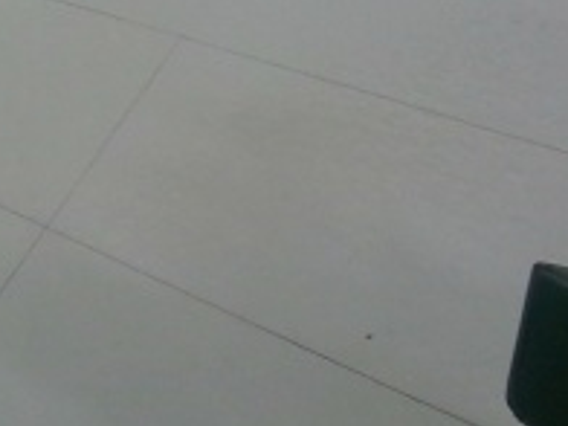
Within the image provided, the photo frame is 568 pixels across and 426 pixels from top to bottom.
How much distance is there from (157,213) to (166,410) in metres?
0.064

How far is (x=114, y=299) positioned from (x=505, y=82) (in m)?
0.148

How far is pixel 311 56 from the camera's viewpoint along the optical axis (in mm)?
237

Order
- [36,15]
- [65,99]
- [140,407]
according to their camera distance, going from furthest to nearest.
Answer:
[36,15], [65,99], [140,407]

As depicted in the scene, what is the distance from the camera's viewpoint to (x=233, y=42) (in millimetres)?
241

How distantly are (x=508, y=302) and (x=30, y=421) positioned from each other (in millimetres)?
138

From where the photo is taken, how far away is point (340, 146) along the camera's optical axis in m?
0.217

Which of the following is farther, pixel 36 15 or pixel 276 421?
pixel 36 15

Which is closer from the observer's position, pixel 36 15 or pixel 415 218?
pixel 415 218

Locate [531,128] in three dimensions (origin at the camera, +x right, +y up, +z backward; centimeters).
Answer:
(7.6, 2.6, -22.1)

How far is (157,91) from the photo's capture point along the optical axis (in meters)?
0.228

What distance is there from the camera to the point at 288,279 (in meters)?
0.192

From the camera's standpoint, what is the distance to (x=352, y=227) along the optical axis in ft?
0.660

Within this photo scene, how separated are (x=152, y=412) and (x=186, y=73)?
4.88 inches

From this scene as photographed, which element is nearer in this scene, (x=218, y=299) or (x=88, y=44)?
(x=218, y=299)

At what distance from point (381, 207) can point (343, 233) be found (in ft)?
0.049

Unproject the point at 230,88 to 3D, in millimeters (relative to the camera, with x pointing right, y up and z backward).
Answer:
(-20, 44, -229)

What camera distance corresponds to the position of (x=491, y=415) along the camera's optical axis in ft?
0.571

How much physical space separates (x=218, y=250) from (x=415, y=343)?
0.204ft

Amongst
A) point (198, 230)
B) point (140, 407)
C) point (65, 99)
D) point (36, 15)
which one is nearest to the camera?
point (140, 407)

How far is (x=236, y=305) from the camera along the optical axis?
0.613 ft

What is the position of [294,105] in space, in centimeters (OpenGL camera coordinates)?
(0.2, 3.7, -22.5)

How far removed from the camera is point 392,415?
0.567ft
